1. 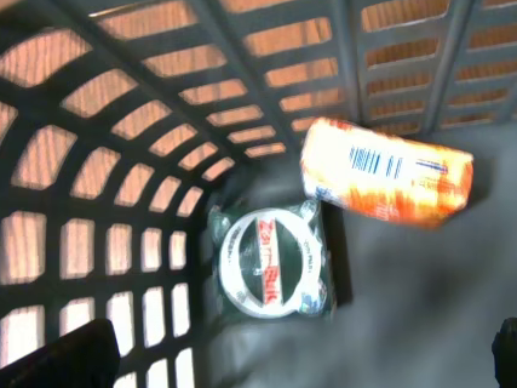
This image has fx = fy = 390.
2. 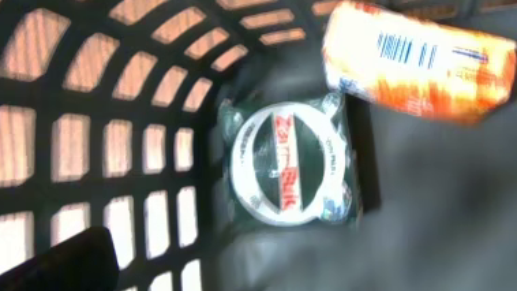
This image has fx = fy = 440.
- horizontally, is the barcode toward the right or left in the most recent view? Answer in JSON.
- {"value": "right"}
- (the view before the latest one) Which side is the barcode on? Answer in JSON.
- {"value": "right"}
